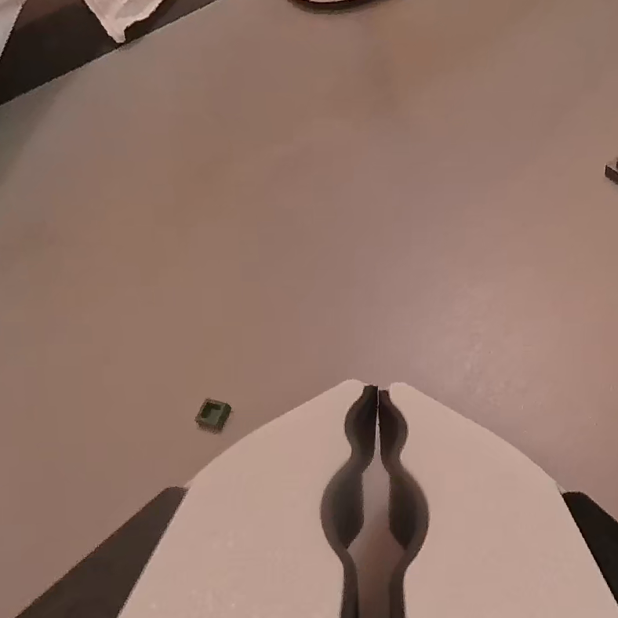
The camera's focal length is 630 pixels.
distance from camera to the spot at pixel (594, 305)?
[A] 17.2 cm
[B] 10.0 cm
[A]
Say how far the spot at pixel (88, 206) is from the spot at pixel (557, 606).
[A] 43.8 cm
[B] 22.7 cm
[B]
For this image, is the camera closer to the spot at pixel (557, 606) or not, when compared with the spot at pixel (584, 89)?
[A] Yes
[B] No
[A]
